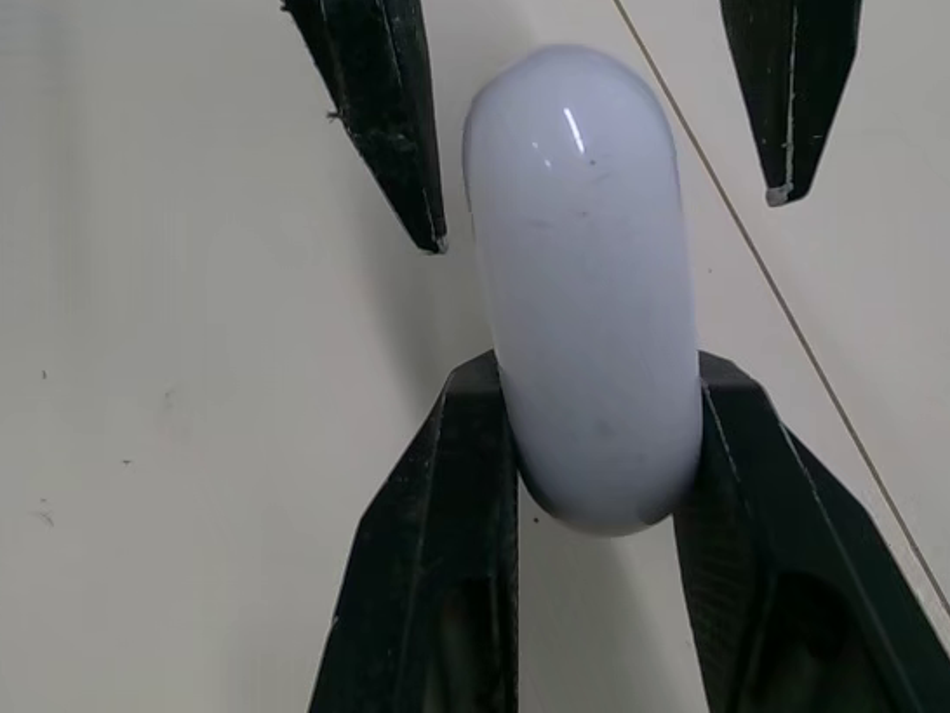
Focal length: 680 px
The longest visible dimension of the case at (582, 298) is 52 mm.
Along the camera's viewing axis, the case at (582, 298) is 65 mm out.
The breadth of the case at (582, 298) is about 21 mm.
